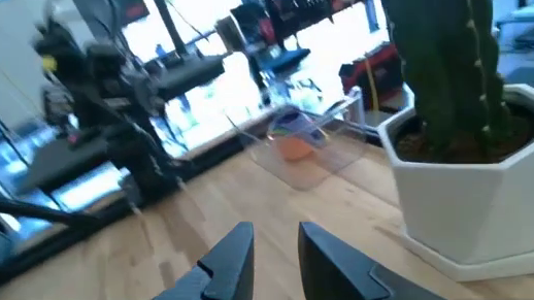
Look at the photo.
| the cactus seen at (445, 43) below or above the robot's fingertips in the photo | Above |
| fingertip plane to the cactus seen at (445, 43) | 16.4 centimetres |
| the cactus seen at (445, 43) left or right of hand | Right |
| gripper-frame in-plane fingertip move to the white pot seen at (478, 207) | Right 16.7 centimetres / down 5.5 centimetres |
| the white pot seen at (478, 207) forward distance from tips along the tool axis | 13.5 centimetres |
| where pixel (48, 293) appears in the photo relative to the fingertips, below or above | Below |
